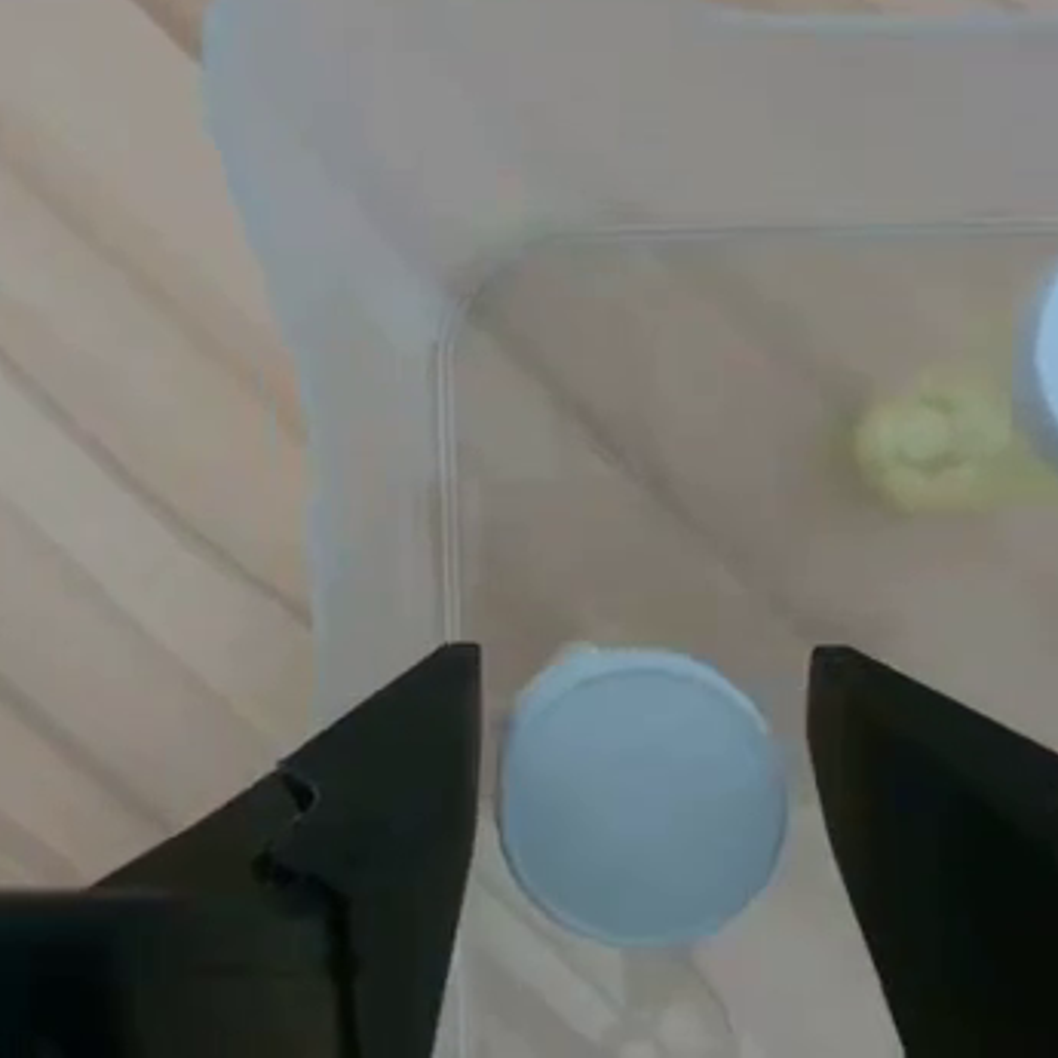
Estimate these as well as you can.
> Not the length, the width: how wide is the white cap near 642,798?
around 26 mm
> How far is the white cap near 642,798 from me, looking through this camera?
around 89 mm
